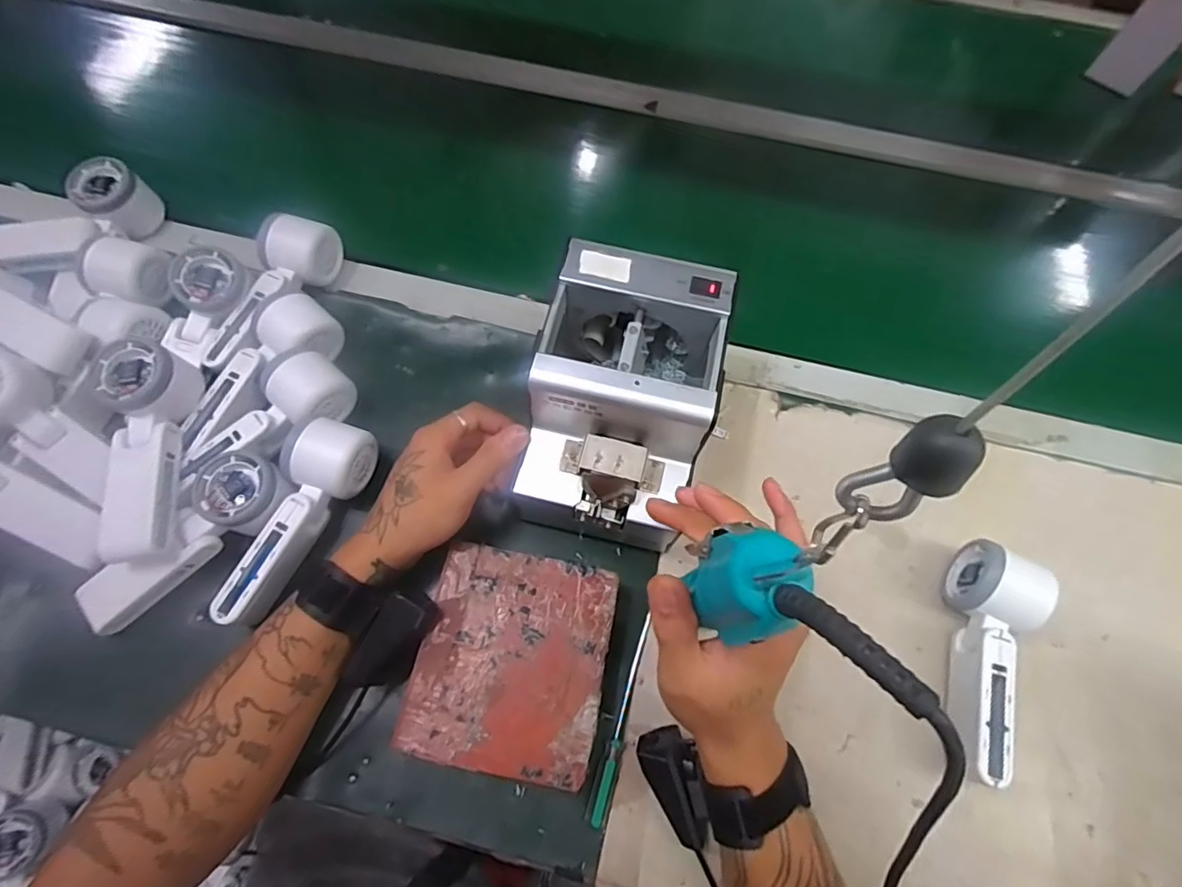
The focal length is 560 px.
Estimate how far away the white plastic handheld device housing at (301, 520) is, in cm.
43.5
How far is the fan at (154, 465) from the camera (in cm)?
43.7
